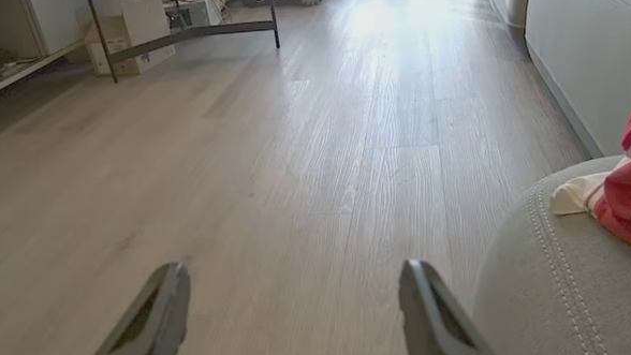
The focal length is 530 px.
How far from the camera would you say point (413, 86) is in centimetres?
172.6

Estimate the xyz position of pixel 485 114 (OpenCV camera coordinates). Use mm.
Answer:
(452, -167, 1457)

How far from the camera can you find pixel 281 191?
1238 mm

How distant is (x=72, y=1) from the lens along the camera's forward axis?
7.421 ft

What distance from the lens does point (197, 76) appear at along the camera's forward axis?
220.3 cm

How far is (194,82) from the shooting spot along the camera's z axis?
2.153 m

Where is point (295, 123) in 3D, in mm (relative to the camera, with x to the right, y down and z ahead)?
(-60, -156, 1586)

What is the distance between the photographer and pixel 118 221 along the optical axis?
122.5 cm

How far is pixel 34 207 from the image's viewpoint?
135.4cm

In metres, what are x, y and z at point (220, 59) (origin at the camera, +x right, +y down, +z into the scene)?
(-0.431, -0.530, 2.411)

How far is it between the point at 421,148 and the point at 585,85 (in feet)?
1.309

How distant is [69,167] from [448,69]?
4.108ft

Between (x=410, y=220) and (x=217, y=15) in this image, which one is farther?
(x=217, y=15)

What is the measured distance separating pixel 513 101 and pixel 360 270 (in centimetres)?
81.2

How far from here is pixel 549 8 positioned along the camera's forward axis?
1.341 meters

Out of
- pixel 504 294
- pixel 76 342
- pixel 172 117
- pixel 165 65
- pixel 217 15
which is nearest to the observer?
pixel 504 294

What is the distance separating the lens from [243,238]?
1081 mm

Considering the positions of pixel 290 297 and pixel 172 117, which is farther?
pixel 172 117

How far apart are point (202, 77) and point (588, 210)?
1964mm

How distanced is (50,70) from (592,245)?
9.277 feet

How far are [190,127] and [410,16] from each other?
1370 mm

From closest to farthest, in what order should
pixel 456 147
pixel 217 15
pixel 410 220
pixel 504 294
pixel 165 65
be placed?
pixel 504 294, pixel 410 220, pixel 456 147, pixel 165 65, pixel 217 15
